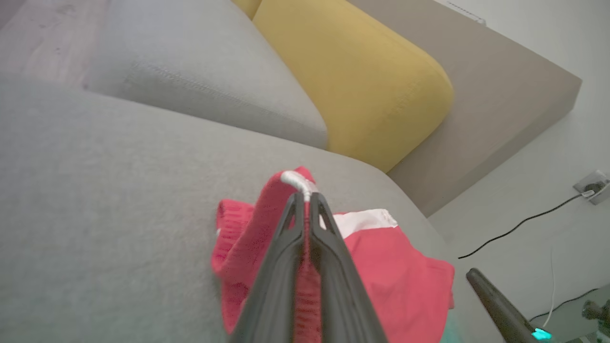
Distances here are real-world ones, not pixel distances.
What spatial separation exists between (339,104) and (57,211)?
0.754m

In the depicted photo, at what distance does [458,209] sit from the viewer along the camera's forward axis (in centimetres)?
100.3

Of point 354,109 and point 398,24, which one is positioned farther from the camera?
point 398,24

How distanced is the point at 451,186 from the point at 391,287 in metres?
0.737

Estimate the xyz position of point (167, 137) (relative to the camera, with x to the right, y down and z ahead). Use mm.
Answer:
(-141, -46, 234)

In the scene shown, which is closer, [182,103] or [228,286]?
[228,286]

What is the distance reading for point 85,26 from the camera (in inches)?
35.16

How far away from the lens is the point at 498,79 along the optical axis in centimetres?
73.7

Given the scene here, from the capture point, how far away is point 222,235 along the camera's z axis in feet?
0.548

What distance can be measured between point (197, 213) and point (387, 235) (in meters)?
0.228

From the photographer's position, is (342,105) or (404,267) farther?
(342,105)

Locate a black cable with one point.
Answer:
[519, 224]

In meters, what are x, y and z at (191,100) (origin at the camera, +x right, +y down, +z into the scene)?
(-0.217, -0.156, 0.442)

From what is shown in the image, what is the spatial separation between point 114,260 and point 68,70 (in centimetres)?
93.8

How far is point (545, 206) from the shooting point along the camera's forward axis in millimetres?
810

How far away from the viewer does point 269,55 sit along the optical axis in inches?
32.38

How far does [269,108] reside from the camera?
55.9 cm

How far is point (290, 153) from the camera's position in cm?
37.3
